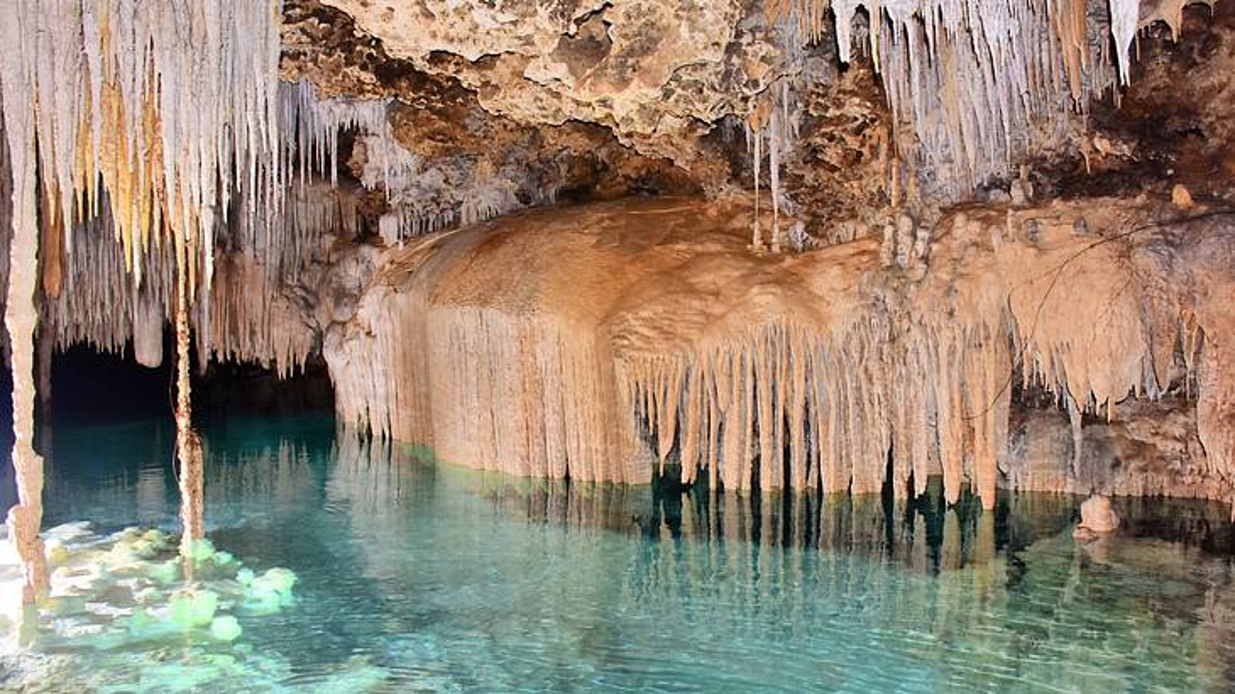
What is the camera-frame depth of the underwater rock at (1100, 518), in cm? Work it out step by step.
Opposite edges: (1077, 521), (1119, 521)
Real size across the line of sight ≈ 29.2 cm
Apparent size = 1119 - 1077 = 42 px
Focal length ≈ 1200 px
Distance from the camera = focal length × real size / apparent size = 1200 × 29.2 / 42 = 834.3 cm
